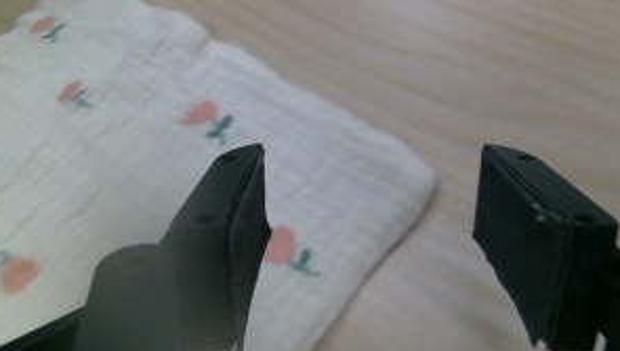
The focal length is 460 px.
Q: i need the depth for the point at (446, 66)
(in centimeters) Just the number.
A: 18.3
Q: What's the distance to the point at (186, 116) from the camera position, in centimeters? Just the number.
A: 20.7
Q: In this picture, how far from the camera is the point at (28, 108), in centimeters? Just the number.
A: 24.0
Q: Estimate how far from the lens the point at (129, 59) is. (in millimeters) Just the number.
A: 239
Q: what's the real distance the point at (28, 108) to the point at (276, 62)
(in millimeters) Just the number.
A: 135
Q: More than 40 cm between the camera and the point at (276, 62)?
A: no
